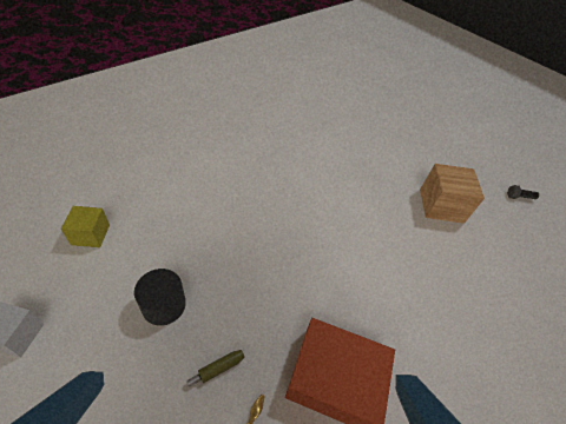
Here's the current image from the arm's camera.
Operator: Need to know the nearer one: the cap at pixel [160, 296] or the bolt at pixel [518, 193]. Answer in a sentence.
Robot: That would be the cap.
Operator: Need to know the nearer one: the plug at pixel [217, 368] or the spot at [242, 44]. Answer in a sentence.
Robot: That would be the plug at pixel [217, 368].
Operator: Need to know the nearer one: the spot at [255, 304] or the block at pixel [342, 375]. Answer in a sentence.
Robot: That would be the block at pixel [342, 375].
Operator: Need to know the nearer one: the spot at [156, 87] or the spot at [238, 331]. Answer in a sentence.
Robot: That would be the spot at [238, 331].
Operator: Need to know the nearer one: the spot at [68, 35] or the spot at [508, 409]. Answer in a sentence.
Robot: That would be the spot at [508, 409].
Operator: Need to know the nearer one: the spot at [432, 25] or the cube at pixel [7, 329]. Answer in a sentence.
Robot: That would be the cube at pixel [7, 329].
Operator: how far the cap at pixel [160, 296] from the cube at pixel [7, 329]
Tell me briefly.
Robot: 4.4 inches or so.
